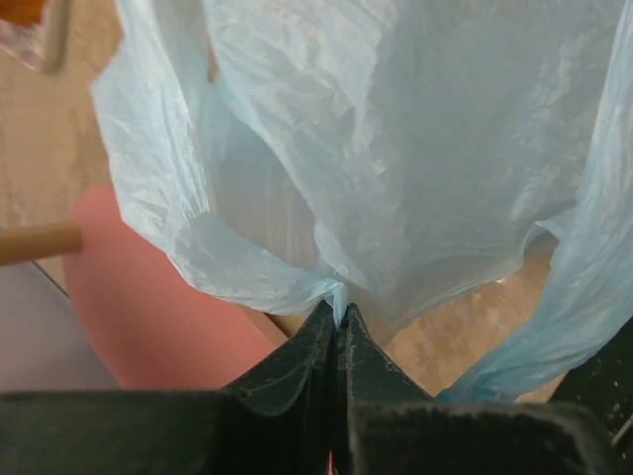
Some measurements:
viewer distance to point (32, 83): 478 millimetres
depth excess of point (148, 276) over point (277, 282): 232 millimetres
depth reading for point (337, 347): 113 millimetres
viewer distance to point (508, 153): 137 millimetres
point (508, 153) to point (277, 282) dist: 88 millimetres
